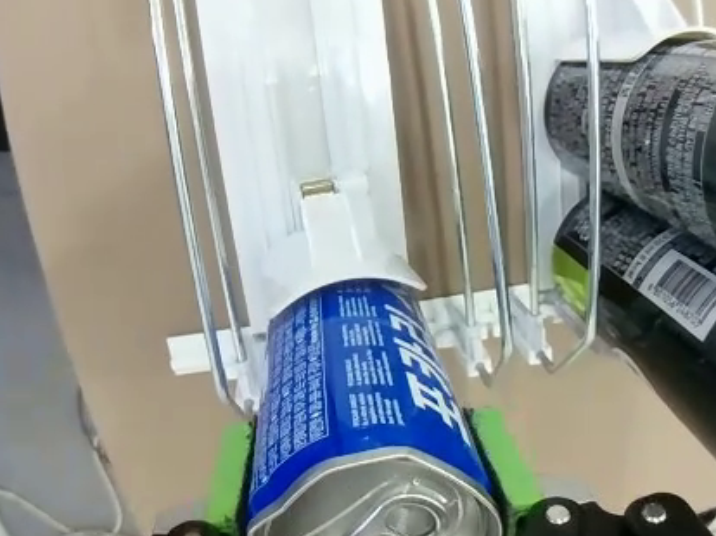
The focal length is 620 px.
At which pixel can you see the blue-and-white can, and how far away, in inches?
(364, 398), 4.9 in
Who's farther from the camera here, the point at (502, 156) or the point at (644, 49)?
It would be the point at (502, 156).
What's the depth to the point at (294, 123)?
Somewhere near 8.7 in.
